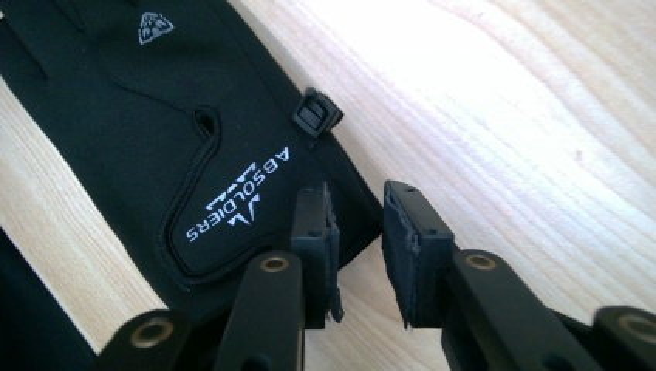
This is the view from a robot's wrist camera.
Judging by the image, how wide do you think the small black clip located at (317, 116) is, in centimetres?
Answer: 1.7
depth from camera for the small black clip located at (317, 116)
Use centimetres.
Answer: 13.3
